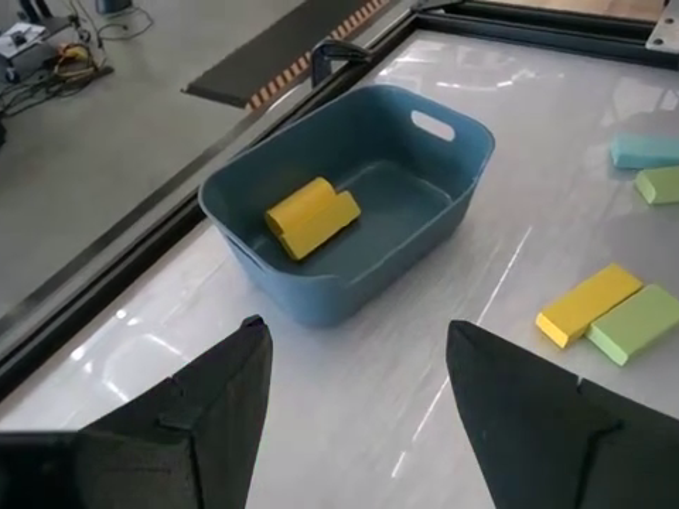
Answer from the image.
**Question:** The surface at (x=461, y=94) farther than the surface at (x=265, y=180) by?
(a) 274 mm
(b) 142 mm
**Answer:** b

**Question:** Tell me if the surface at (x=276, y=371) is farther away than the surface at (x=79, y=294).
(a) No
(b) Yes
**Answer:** a

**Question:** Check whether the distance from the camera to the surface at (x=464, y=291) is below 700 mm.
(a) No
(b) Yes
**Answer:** b

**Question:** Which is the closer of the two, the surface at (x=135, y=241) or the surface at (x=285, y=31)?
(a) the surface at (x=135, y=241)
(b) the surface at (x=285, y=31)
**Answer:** a

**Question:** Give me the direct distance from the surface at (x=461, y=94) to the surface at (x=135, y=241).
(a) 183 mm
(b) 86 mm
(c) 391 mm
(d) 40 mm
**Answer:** c

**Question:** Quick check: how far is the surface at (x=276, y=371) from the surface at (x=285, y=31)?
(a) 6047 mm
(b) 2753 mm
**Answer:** b

